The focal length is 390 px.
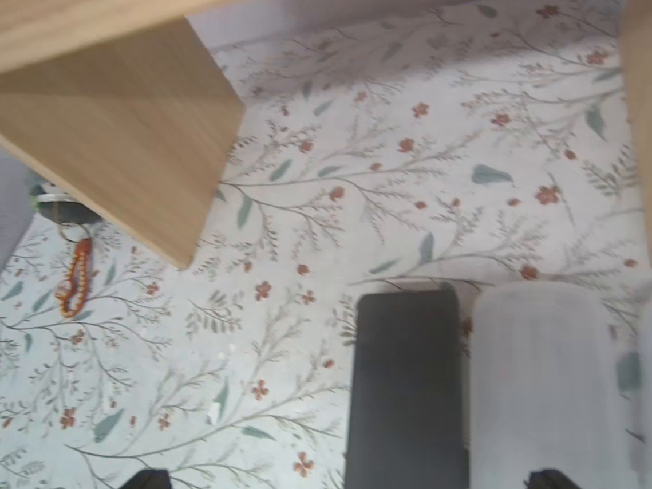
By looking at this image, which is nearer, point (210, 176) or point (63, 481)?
point (63, 481)

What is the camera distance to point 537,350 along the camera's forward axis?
226mm

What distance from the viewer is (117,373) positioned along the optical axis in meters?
0.353

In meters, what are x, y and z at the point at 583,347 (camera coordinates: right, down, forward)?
(0.155, 0.058, 0.218)

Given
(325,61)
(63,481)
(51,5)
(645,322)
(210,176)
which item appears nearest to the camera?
(51,5)

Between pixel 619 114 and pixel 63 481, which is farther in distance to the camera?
pixel 63 481

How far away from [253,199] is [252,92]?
0.521 feet

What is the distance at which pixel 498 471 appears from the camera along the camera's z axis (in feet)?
0.677

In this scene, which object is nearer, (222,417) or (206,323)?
(222,417)

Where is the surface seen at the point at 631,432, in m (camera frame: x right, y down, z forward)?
(0.165, 0.094, 0.191)

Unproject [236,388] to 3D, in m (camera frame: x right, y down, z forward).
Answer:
(-0.069, 0.106, 0.298)

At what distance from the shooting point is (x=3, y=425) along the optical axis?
37.6cm

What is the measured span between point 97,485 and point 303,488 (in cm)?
18.0

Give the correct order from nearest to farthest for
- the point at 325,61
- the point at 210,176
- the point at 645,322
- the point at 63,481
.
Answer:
the point at 645,322 → the point at 63,481 → the point at 210,176 → the point at 325,61

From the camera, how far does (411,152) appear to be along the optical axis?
0.345 m

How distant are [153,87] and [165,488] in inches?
13.20

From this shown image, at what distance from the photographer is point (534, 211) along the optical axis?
274 mm

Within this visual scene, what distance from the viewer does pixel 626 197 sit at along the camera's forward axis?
252 millimetres

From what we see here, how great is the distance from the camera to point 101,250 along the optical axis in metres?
0.451

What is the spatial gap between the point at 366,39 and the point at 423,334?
1.123 ft

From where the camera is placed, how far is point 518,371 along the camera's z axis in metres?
0.225

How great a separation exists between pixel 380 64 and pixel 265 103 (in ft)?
0.454

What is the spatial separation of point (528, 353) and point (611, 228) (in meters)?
0.100
